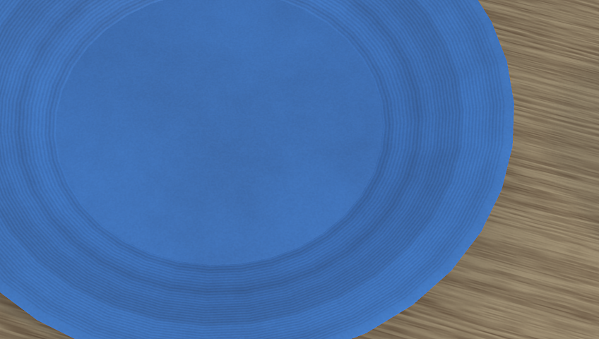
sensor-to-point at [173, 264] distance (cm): 42
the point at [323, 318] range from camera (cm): 39
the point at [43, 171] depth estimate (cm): 43
